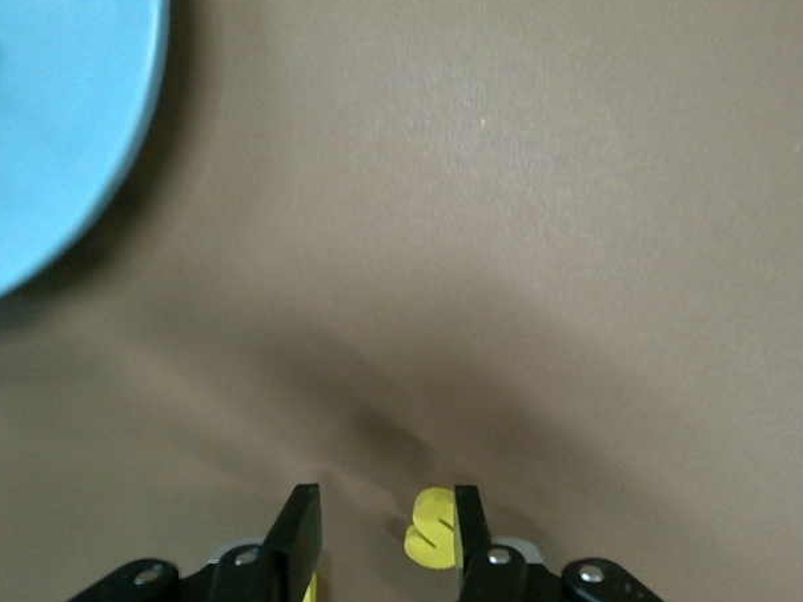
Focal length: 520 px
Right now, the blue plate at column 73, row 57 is 17 cm from the gripper tips.
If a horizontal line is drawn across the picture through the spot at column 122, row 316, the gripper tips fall below it.
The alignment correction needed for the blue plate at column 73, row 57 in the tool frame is 10 cm to the left and 14 cm up.
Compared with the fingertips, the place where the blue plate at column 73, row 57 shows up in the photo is higher.
